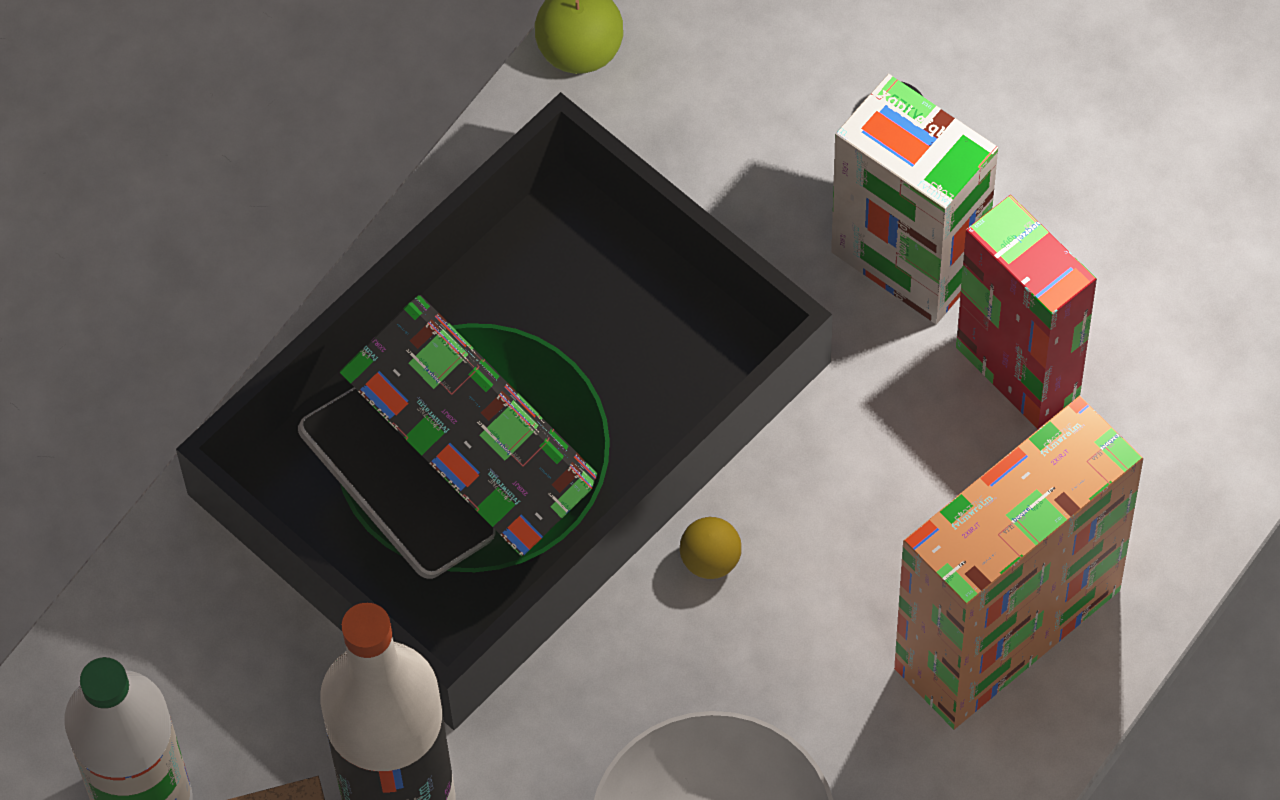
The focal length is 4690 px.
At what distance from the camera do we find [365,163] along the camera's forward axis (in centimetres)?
440.7

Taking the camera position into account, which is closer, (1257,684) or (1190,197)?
(1190,197)

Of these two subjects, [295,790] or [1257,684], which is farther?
[1257,684]

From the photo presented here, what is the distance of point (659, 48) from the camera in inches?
134.48

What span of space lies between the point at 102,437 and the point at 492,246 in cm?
103.1

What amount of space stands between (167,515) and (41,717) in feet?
0.56

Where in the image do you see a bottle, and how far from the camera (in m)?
(124, 736), 3.007 m

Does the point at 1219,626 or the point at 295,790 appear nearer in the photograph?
the point at 295,790

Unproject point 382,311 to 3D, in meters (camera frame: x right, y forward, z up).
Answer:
(-0.181, 3.295, 0.062)

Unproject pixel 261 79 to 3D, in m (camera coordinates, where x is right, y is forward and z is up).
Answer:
(-0.359, 4.449, 0.304)

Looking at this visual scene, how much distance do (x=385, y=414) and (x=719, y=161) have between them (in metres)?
0.39

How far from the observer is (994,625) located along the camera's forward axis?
3064mm

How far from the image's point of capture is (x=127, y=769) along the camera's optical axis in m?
3.03

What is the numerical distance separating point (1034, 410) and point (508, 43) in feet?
4.31

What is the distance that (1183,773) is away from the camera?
4123 mm

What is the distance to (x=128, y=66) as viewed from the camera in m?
4.46

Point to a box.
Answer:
(1024,311)

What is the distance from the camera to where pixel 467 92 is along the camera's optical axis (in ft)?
14.56

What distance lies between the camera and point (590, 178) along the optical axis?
336.2 cm
